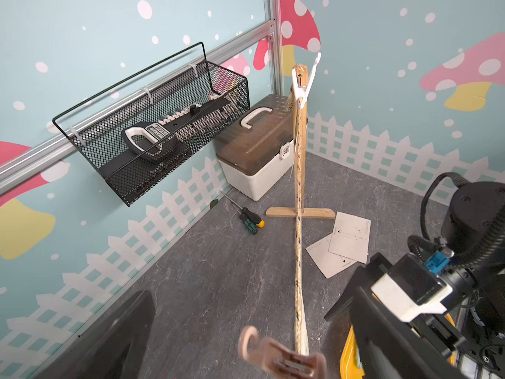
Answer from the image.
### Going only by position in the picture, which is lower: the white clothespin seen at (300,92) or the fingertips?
The fingertips are lower in the picture.

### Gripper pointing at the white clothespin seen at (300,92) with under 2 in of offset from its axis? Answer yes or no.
no

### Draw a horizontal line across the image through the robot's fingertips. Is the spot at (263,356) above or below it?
The spot at (263,356) appears below the robot's fingertips in the image.

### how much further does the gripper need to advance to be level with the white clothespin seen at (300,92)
About 11.2 in, forward only.

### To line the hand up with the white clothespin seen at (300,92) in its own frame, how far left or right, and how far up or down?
Shift 3.1 in to the right and 2.3 in up.

